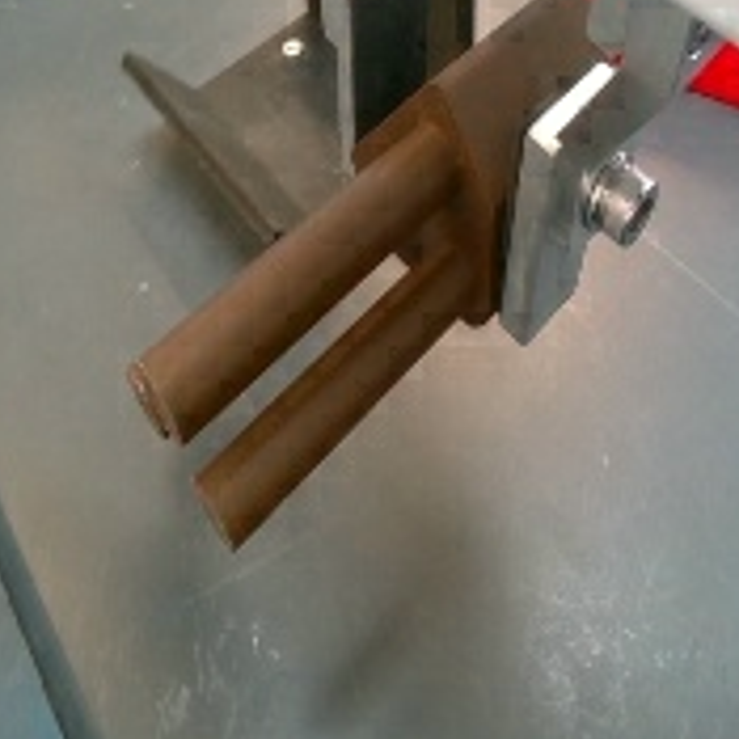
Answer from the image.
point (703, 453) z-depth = 22.4 centimeters.
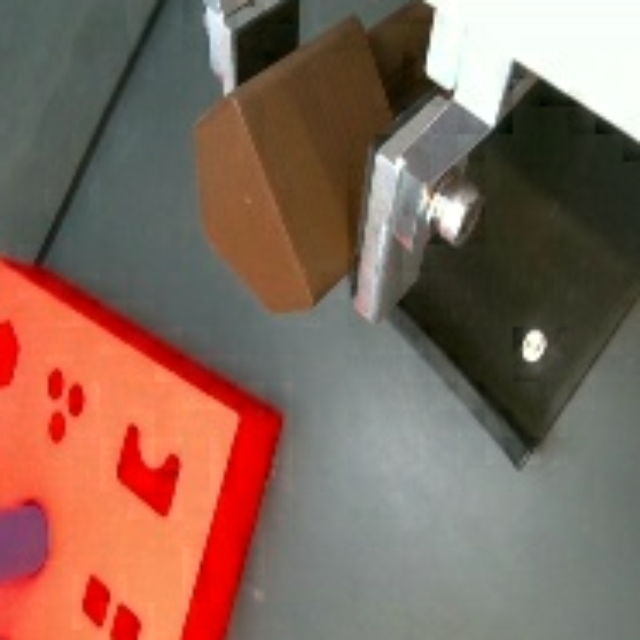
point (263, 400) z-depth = 32.4 centimeters.
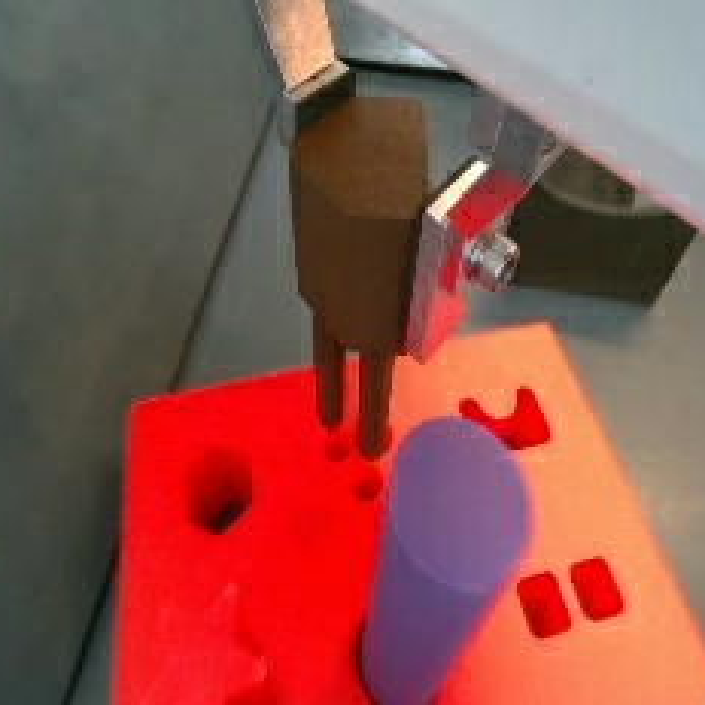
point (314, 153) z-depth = 12.8 centimeters.
